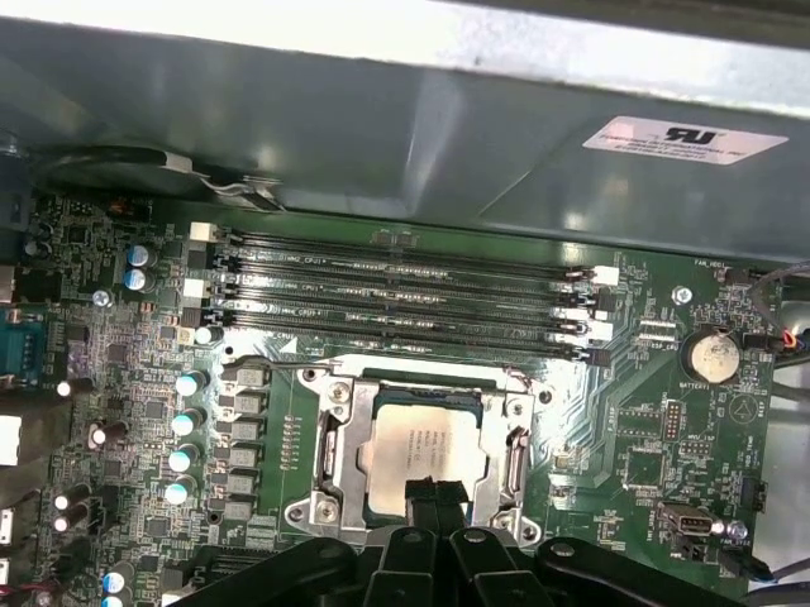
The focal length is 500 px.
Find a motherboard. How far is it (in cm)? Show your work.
Location: (260, 369)
Edges: (60, 401), (767, 413)
Apparent size = sqrt((767 - 60)**2 + (413 - 401)**2) = 707 px
Real size ~ 28.6 cm
Depth = focal length * real size / apparent size = 500 * 28.6 / 707 = 20.2 cm
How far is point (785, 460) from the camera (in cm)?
22.4
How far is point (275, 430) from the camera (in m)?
0.20
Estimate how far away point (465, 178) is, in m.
0.13
